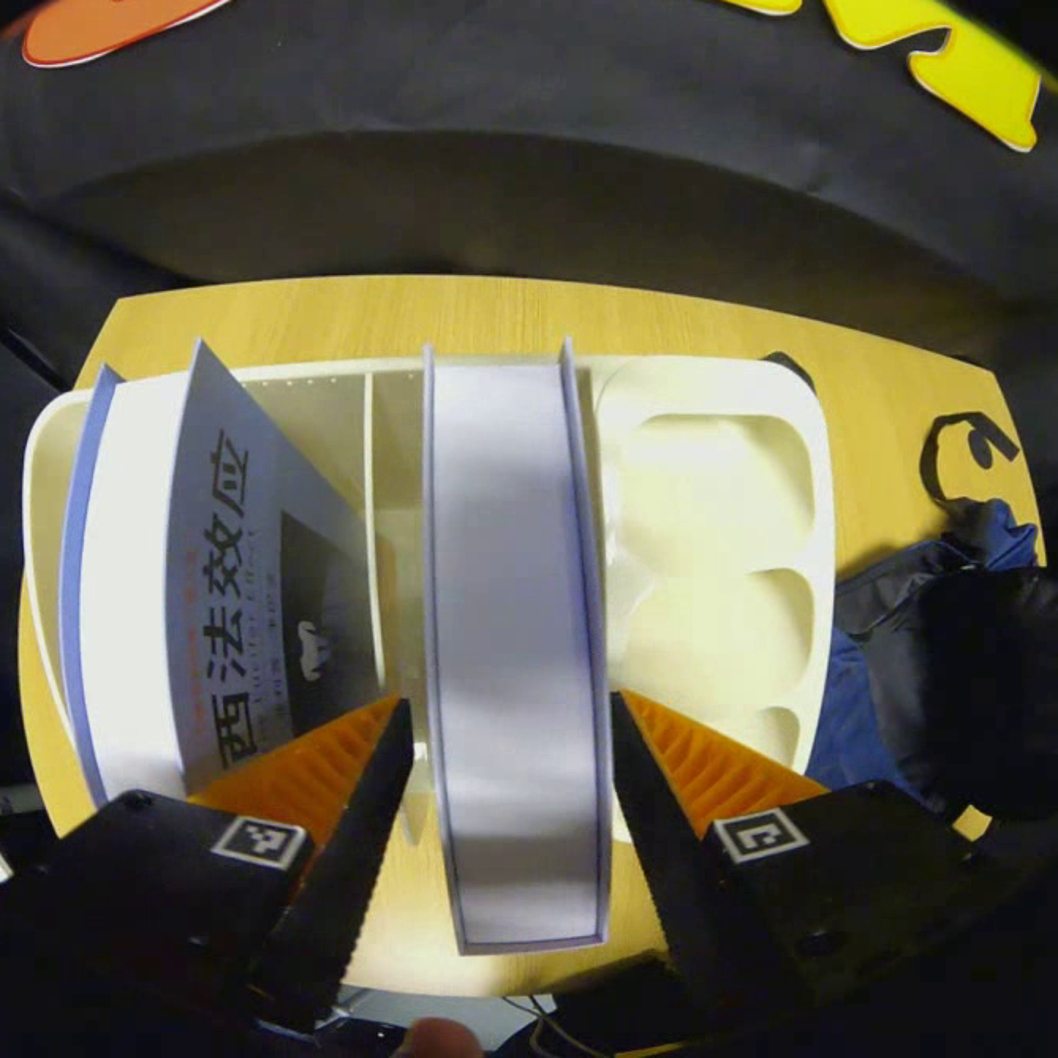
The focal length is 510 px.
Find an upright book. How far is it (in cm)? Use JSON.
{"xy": [516, 631], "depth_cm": 10.0}
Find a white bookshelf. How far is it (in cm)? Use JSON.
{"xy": [721, 552], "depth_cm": 17.1}
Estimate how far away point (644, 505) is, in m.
0.174
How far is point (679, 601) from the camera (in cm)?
18.2
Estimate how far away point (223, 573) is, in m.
0.114
